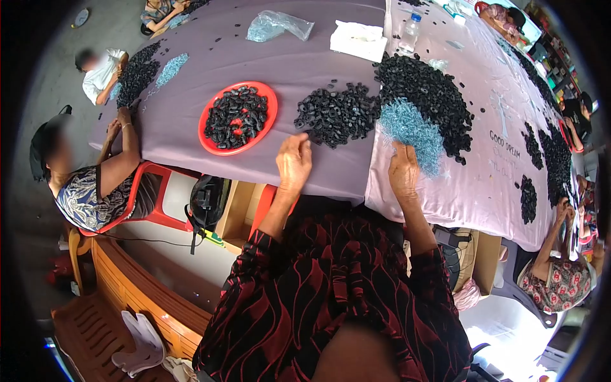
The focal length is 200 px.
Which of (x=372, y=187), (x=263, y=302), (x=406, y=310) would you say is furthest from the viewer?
(x=372, y=187)

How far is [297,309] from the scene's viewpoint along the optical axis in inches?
8.48

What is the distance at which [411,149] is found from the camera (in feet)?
1.269

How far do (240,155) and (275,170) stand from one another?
9.6cm

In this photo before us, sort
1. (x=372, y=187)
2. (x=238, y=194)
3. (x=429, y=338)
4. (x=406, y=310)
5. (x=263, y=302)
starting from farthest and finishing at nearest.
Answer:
(x=238, y=194) → (x=372, y=187) → (x=263, y=302) → (x=406, y=310) → (x=429, y=338)

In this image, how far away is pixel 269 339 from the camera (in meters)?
0.172

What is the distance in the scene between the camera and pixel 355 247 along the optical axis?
0.345m

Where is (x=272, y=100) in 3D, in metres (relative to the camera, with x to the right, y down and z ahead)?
(-0.101, -0.250, 0.449)

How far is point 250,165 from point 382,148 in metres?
0.319

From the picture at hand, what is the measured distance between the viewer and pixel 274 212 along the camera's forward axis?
0.391m

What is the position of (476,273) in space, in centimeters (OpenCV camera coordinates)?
(77.2, 35.3, 62.8)

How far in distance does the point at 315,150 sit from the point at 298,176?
9.4 centimetres

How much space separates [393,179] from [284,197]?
0.763 feet

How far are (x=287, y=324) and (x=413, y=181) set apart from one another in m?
0.362

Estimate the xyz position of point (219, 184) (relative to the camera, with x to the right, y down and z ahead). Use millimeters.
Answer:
(-474, -72, 922)

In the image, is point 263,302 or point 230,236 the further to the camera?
point 230,236

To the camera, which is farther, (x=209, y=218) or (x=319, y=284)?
(x=209, y=218)

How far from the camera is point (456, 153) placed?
1.396ft

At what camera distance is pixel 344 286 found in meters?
0.235

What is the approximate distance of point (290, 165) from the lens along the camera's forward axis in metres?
0.373

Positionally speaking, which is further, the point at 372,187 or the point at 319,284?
the point at 372,187

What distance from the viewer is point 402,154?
1.233 feet

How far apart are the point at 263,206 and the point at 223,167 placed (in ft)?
0.468
